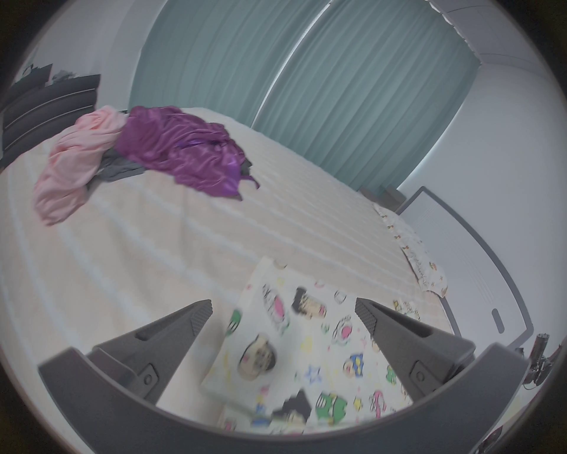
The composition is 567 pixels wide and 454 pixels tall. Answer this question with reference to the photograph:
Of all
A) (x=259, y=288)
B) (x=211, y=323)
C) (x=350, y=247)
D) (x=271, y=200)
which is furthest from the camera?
(x=350, y=247)

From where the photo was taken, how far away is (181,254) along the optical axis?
188 mm

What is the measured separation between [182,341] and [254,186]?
1.324 feet

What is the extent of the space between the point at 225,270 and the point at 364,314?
188 millimetres

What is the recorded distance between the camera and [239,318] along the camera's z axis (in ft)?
0.56

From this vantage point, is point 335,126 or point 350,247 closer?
point 350,247

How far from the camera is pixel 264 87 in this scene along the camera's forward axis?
1.00 metres

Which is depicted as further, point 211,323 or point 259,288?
point 259,288

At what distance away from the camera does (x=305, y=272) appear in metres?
0.28

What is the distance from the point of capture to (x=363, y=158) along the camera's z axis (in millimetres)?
1342

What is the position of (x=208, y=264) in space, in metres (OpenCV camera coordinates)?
(-0.106, 0.053, 0.202)

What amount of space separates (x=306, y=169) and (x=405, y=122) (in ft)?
4.04

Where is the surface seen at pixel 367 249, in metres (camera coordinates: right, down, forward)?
(0.306, 0.080, 0.508)

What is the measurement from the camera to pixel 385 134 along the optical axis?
3.772ft

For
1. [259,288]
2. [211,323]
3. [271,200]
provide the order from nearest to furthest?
[211,323] → [259,288] → [271,200]

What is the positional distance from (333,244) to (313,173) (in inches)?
23.24

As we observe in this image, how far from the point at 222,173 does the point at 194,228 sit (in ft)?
0.47

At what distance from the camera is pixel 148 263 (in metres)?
0.15

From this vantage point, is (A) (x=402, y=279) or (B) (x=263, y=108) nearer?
(A) (x=402, y=279)

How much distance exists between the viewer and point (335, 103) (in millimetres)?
1052

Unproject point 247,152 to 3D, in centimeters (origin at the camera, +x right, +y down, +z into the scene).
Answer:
(-14.6, -31.4, 59.5)

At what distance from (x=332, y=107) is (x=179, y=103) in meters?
1.44

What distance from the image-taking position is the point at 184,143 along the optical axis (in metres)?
0.26
